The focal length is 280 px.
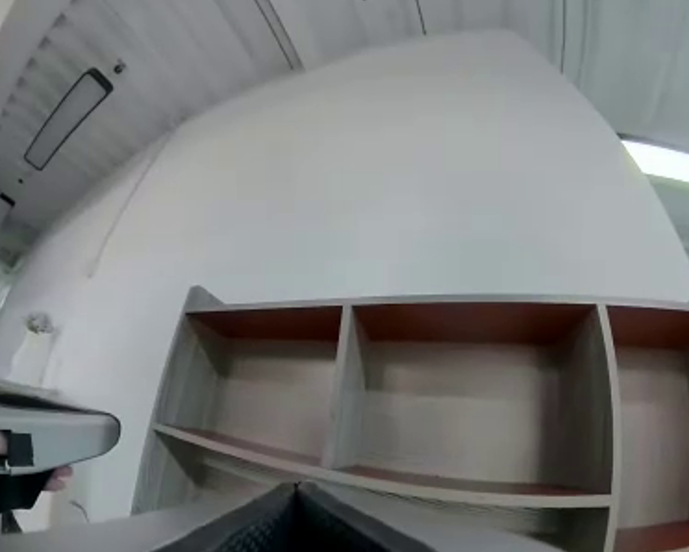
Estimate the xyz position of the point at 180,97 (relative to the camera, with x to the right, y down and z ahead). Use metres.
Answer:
(-0.974, -1.201, 1.536)

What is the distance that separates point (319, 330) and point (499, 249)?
362mm

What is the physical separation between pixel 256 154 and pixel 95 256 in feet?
3.15

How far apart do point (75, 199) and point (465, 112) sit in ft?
10.28

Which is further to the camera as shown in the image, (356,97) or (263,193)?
(356,97)

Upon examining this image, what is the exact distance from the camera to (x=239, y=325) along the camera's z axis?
48.0cm

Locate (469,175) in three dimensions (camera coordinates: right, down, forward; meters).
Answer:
(0.284, -0.235, 0.635)

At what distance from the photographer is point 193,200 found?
959 millimetres

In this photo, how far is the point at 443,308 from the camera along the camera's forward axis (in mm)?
349

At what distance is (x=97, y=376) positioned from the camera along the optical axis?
2.088 ft

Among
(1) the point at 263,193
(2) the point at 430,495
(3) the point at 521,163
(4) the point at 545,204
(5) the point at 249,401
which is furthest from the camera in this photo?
(1) the point at 263,193

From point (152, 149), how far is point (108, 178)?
601 mm

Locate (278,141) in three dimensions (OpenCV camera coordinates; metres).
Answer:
(-0.220, -0.488, 0.980)

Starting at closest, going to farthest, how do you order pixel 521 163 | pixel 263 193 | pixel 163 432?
pixel 163 432, pixel 521 163, pixel 263 193

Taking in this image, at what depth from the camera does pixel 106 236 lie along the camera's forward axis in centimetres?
115.7

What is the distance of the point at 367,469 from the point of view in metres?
0.32

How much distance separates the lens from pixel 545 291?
442 mm

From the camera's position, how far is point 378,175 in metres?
0.71

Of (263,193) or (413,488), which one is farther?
(263,193)

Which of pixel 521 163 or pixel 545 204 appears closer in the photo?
pixel 545 204

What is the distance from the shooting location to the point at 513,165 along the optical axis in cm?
62.0

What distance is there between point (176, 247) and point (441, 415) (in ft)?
2.90

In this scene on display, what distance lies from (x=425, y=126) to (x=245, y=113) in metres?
0.93
